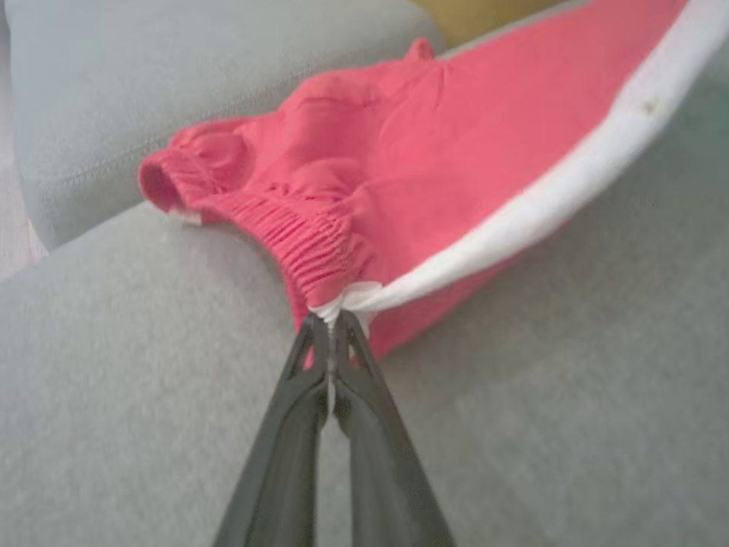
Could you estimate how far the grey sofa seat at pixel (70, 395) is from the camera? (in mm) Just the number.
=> 134
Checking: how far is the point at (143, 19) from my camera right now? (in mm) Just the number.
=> 452
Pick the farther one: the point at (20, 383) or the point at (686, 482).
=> point at (20, 383)
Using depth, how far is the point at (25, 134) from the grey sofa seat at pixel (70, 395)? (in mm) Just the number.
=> 369
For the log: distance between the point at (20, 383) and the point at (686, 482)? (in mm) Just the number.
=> 242
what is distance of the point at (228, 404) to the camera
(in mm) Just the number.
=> 128
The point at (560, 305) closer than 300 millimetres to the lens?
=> Yep.
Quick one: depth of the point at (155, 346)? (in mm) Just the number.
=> 145
